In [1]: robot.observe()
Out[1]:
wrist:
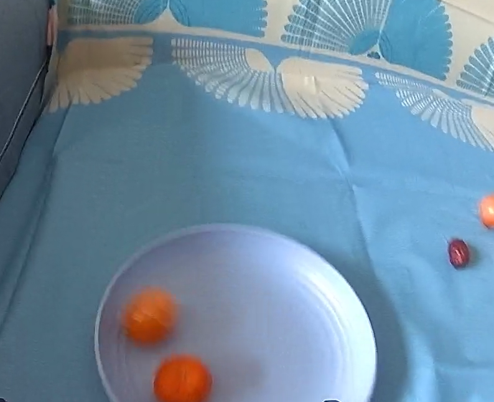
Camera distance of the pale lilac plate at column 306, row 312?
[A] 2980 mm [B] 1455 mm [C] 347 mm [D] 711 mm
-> C
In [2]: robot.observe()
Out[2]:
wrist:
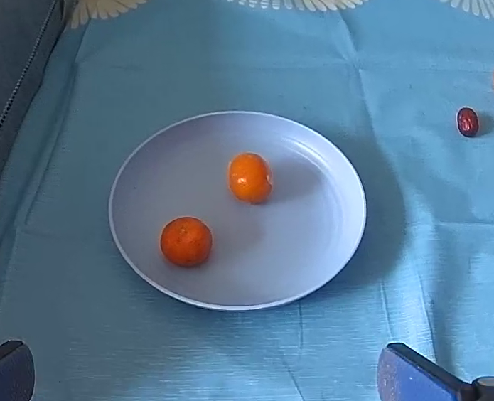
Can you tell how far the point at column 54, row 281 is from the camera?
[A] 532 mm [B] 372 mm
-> B
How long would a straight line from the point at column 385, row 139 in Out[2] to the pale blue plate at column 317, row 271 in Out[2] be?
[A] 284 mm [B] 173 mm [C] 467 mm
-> B
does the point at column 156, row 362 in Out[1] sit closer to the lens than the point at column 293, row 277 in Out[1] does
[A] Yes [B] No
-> A
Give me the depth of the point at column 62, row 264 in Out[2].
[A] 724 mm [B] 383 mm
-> B
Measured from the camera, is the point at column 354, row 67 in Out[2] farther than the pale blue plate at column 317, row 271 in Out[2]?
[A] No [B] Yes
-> B
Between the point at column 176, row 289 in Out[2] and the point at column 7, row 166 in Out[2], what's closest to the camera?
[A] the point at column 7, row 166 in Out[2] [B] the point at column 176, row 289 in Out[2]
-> B
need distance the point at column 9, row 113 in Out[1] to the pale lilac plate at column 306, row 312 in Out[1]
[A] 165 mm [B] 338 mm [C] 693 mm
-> B
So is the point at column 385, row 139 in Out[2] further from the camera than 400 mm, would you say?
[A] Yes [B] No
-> A
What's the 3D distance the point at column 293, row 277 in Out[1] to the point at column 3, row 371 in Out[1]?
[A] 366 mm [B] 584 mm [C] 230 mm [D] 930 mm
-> C
